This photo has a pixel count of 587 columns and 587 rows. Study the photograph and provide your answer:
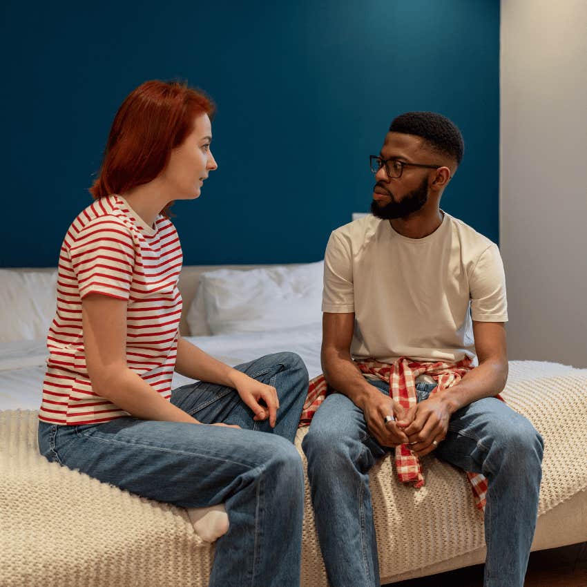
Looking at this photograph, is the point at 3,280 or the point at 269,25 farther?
the point at 269,25

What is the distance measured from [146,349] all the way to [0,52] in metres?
2.24

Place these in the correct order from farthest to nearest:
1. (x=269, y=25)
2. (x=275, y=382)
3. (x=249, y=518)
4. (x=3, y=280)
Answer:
1. (x=269, y=25)
2. (x=3, y=280)
3. (x=275, y=382)
4. (x=249, y=518)

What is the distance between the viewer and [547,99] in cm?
379

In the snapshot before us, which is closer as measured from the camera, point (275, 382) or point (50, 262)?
point (275, 382)

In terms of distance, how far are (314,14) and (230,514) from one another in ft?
9.80

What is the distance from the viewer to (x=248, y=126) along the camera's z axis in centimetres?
363

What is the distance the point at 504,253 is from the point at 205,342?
81.1 inches

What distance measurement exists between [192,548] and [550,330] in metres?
2.87

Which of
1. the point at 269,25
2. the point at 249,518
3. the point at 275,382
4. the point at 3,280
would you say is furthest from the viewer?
the point at 269,25

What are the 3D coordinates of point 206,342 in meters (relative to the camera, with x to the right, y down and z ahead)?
(-0.33, 0.18, 2.80)

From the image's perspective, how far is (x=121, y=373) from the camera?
4.41 feet

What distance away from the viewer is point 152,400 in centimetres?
138

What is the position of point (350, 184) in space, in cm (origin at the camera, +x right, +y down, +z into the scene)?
(29, -56, 386)

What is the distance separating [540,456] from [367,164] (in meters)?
2.61

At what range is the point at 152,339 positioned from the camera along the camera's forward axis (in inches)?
56.6

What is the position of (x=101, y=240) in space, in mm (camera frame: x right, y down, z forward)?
(-346, -95, 1356)

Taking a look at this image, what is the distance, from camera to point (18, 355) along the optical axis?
99.9 inches

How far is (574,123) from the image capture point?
362 centimetres

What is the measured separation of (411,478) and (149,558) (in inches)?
22.0

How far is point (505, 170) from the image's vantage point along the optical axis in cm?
415

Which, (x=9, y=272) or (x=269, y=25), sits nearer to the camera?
(x=9, y=272)

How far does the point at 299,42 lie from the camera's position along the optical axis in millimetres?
3703
